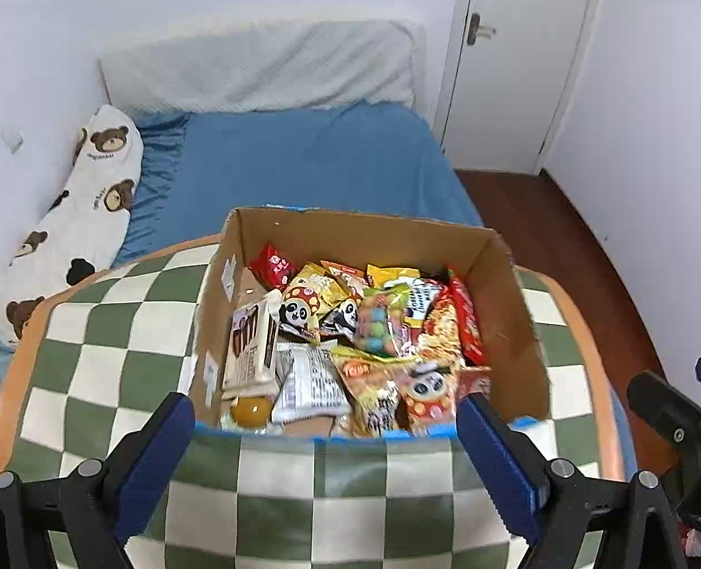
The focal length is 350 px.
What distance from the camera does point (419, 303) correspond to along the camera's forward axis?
1.362ft

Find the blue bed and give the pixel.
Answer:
[310, 162]

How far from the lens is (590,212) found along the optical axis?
6.124 ft

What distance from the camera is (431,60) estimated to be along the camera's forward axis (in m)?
1.514

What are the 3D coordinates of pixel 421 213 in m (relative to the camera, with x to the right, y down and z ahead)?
(0.237, -0.237, 1.117)

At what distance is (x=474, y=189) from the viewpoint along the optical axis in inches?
81.43

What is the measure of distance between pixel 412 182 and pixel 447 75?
0.949 metres

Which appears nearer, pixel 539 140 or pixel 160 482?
pixel 160 482

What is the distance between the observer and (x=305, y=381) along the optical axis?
33.8 cm

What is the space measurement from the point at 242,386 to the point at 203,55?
57.36 inches

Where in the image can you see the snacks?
[367,343]

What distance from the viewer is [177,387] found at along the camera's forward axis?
0.337 metres

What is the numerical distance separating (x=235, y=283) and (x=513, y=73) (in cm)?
212.9

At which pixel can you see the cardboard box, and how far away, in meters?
[519,309], 0.364 meters

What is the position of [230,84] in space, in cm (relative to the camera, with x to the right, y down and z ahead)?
(-51.3, -89.6, 127.6)

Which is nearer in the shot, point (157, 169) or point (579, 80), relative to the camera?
point (157, 169)

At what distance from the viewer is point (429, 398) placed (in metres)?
0.327

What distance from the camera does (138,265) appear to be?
1.615 feet

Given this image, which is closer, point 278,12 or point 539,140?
point 278,12

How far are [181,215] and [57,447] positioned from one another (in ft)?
2.813

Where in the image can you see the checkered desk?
(107,343)
